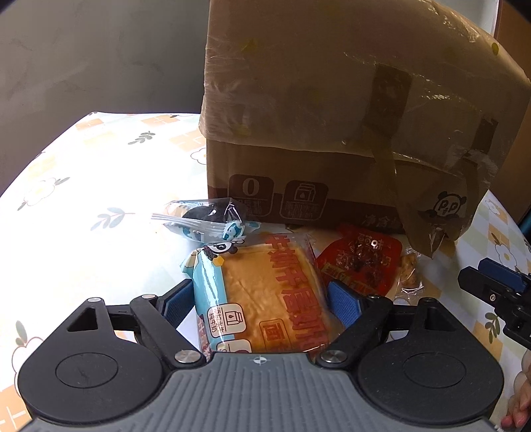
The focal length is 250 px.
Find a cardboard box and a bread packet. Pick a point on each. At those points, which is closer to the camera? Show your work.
Cardboard box: pixel (332, 116), depth: about 14.5 cm
Bread packet: pixel (265, 299), depth: about 11.5 cm
Comparison: 11.5 < 14.5
Closer to the camera: bread packet
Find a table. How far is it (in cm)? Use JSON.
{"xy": [83, 199], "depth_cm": 22.1}
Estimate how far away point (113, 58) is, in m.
0.70
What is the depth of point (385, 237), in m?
0.21
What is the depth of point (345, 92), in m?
0.13
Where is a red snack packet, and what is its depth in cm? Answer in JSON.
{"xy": [362, 263], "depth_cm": 19.6}
